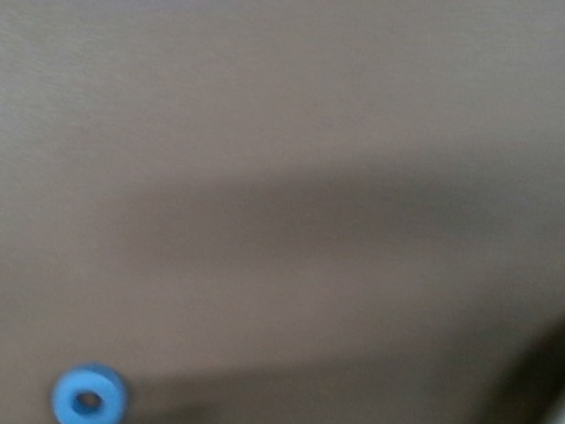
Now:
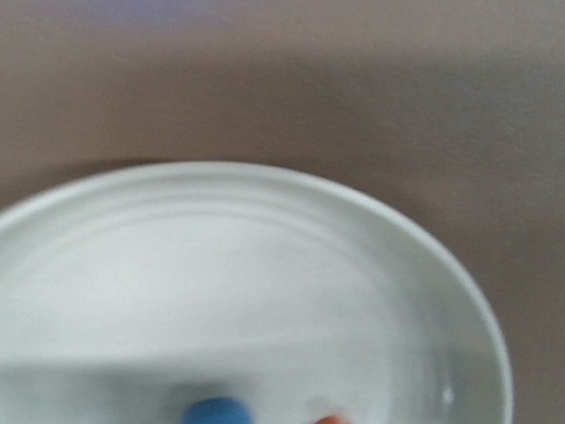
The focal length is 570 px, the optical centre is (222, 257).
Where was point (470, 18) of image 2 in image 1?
out of view
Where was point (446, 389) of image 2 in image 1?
out of view
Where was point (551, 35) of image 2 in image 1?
out of view
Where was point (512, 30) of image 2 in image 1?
out of view
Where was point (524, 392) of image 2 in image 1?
out of view
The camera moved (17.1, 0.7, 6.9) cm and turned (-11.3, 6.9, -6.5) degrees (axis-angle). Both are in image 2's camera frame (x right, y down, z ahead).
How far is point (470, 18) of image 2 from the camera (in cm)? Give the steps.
Match in image 1: out of view, so can't triangulate
Depth by eye ~ 15.2 cm
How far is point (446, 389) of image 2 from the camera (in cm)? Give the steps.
Match in image 1: out of view, so can't triangulate
Depth by eye ~ 18.9 cm
